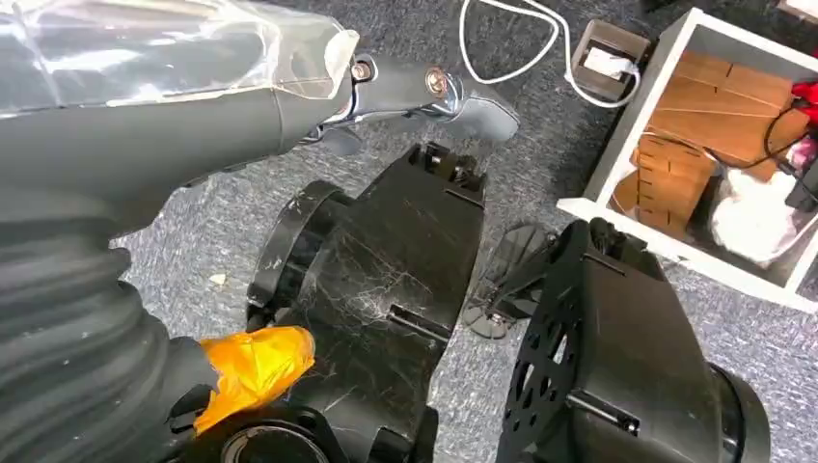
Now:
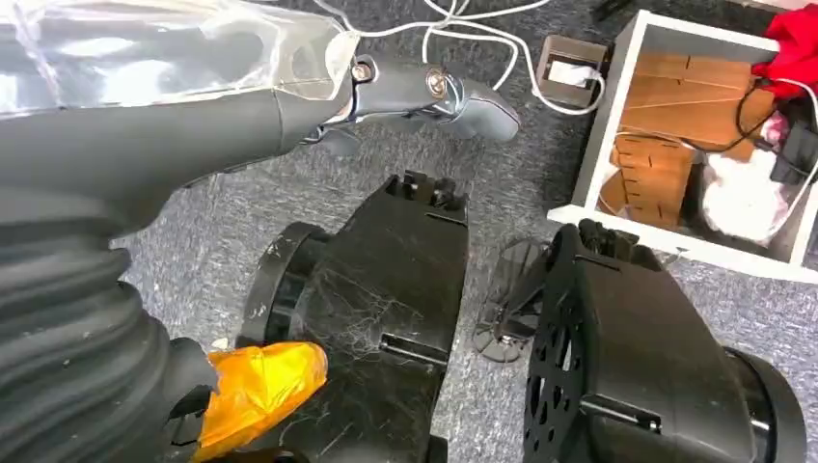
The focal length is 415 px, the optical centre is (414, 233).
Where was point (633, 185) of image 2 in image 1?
[647, 187]
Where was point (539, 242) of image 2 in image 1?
[546, 230]
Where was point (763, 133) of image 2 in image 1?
[789, 156]
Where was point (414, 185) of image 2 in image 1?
[435, 158]
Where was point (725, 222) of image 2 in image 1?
[731, 238]
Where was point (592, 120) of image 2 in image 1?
[620, 115]
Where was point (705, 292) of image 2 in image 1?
[696, 302]
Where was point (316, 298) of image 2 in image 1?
[332, 260]
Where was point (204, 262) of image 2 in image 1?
[211, 197]
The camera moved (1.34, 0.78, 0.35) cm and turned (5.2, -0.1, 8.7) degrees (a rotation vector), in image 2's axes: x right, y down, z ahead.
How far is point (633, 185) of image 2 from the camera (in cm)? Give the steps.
In image 1: (647, 187)
Lens distortion: small
Corrected for the turn = (647, 187) rotated by (-5.2, 0.1, -8.7) degrees = (639, 190)
Disparity in x = 639 - 633 = 6 px, too small to triangulate
Depth by eye ≈ 66.7 cm
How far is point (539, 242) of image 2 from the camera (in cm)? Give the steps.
In image 1: (546, 230)
Lens distortion: small
Corrected for the turn = (546, 230) rotated by (-5.2, 0.1, -8.7) degrees = (548, 248)
Disparity in x = 548 - 539 = 9 px, too small to triangulate
Depth by eye ≈ 72.6 cm
